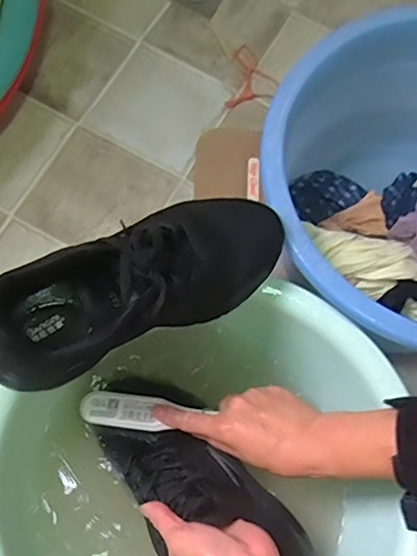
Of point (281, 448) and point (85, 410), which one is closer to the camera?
point (281, 448)

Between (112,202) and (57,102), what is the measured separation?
6.26 inches

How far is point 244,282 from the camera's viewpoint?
0.500 metres

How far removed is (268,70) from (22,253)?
16.22 inches

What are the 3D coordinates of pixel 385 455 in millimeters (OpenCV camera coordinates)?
(126, 127, 395)

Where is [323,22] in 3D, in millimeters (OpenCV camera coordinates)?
(151, -334, 860)

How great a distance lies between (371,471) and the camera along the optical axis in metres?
0.403

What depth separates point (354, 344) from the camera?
1.729 feet

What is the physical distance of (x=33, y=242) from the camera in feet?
2.184

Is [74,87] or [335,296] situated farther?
[74,87]

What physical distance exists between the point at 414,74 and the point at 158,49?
333 mm

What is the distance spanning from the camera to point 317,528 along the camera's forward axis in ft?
1.793

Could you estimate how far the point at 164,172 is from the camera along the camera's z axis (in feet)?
2.408

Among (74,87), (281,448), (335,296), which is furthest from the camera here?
(74,87)

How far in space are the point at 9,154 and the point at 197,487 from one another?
0.479 meters

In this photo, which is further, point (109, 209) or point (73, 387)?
point (109, 209)

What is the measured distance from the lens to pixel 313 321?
53.5cm

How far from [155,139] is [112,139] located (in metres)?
0.054

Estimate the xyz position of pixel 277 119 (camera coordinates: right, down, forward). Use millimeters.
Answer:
(63, -144, 582)

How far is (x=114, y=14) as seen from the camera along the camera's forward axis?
830mm

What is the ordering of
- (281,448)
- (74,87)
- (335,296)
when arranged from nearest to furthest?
(281,448), (335,296), (74,87)

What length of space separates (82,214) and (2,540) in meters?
0.400

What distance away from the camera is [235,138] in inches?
29.87
